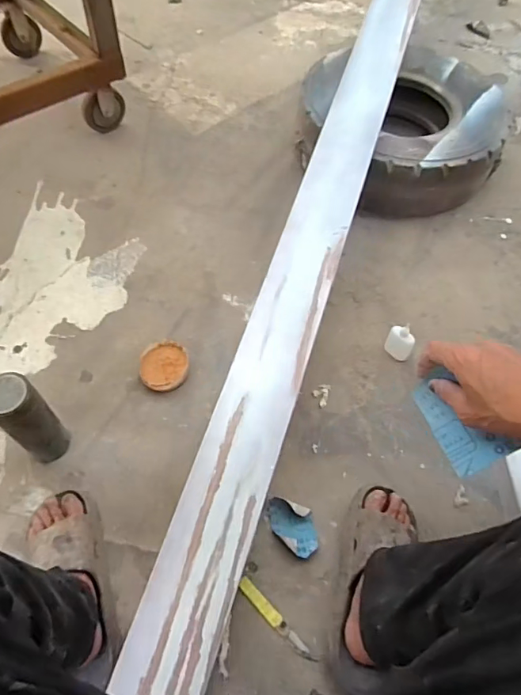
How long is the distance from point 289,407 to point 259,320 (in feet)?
0.539

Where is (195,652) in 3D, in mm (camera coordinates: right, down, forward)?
(-86, 400, 645)

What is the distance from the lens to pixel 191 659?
64.2cm

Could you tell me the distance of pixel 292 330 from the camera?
0.813m

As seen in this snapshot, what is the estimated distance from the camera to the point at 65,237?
1.042 m

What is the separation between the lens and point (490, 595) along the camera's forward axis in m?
0.394

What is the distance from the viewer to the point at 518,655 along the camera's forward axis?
34.8 cm

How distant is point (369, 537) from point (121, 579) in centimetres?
37.7

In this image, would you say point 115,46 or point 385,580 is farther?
point 115,46

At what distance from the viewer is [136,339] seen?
3.047 feet

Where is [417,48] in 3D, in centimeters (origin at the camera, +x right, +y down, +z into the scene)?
(41.7, -79.3, 123.9)

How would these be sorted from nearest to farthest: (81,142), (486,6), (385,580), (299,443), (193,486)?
1. (385,580)
2. (193,486)
3. (299,443)
4. (81,142)
5. (486,6)

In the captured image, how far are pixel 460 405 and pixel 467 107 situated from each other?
39.04 inches

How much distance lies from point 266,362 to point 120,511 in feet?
1.117

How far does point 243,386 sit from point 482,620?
0.468 meters

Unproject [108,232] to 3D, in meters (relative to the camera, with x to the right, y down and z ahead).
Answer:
(-0.345, -0.262, 1.064)

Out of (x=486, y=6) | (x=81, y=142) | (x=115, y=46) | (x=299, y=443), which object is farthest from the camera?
(x=486, y=6)

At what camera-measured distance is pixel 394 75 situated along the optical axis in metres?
1.030

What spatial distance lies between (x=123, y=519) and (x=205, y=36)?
1.403 meters

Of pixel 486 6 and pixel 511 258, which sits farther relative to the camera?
pixel 486 6

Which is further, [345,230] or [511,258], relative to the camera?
[511,258]

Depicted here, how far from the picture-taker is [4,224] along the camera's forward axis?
1039 millimetres

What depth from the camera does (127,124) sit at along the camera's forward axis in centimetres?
124.4
